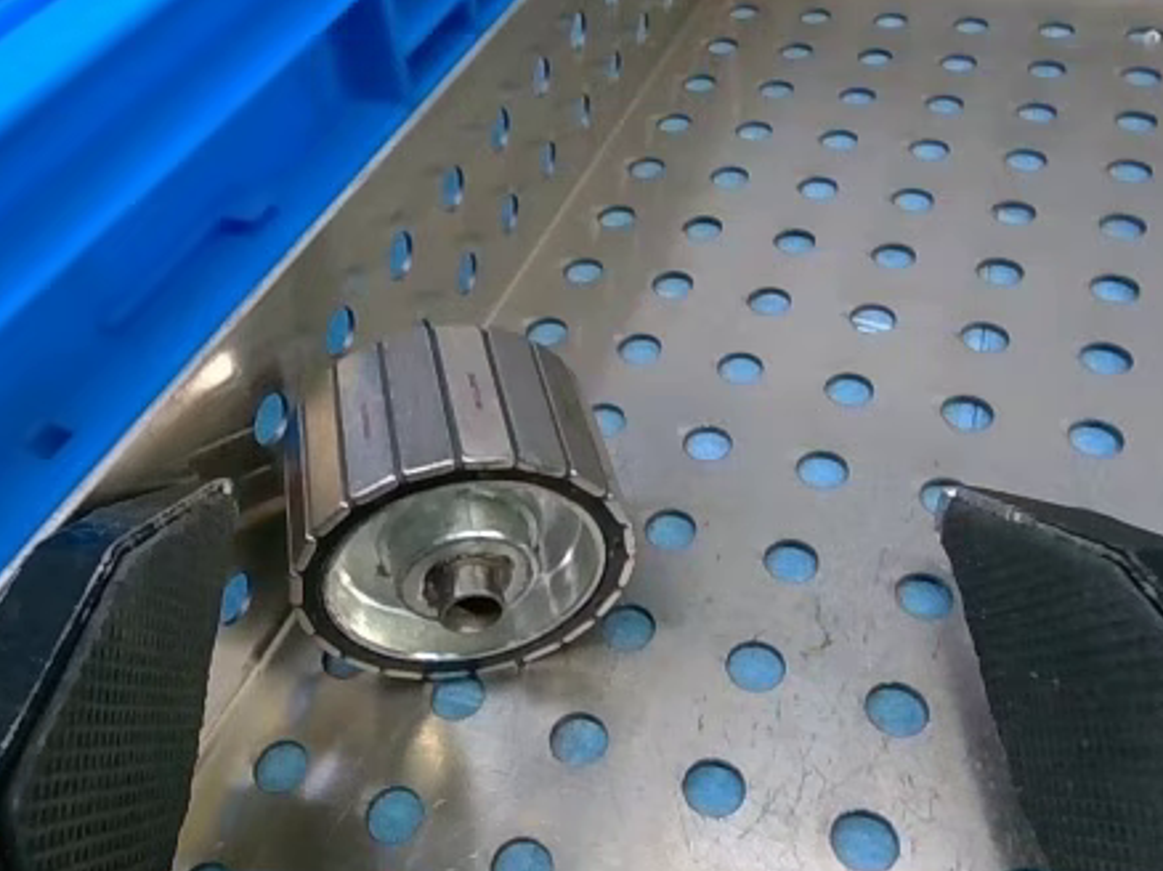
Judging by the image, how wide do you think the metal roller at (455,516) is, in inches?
That'd be about 1.3 inches.

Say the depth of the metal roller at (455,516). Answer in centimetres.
Somewhere near 10.2 centimetres.

